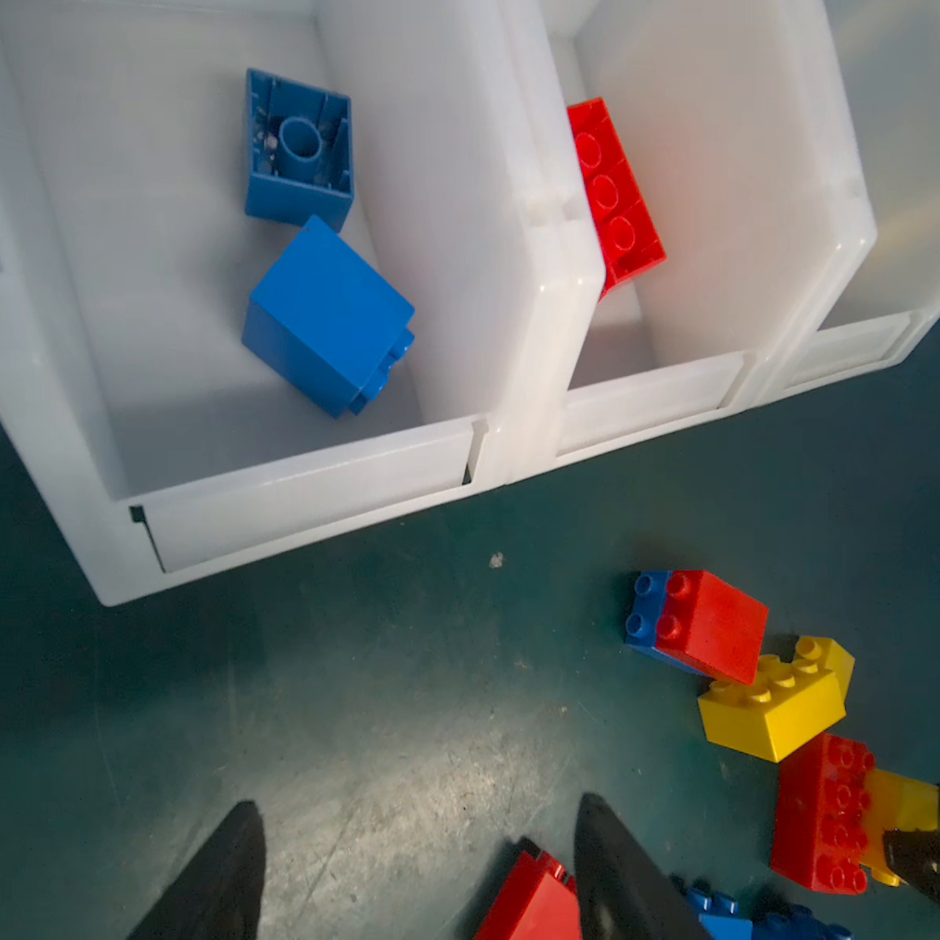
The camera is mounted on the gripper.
fingertips to the blue brick located at (x=648, y=605) - 15.8cm.
lateral and vertical fingertip move to the red lego located at (x=633, y=249) - Right: 9.3cm, up: 7.6cm.
the blue lego located at (x=298, y=142) sideways distance from gripper - Left: 3.6cm.
the blue lego located at (x=298, y=142) up/down offset (gripper frame) - Up: 10.7cm.
the blue lego located at (x=298, y=142) ahead of fingertips along the approach axis - 13.7cm.
fingertip advance needed to reach the red lego located at (x=633, y=249) - 17.7cm.
